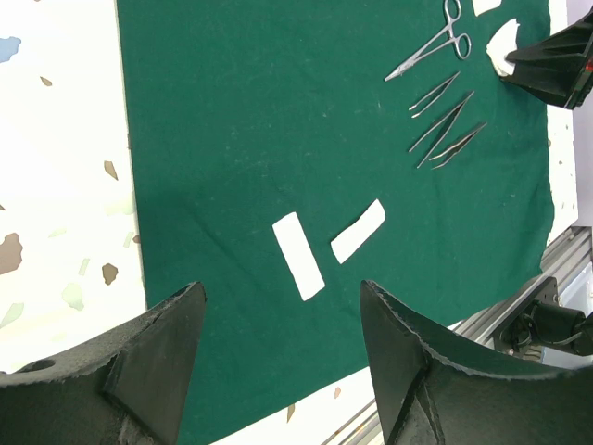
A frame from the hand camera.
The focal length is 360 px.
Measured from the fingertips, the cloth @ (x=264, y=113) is 159 millimetres away.
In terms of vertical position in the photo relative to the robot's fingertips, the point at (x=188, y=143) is further up.
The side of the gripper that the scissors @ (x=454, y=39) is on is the right.
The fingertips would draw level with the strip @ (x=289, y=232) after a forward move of 104 millimetres.
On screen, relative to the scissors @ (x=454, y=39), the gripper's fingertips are lower.
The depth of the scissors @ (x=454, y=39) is 398 millimetres.
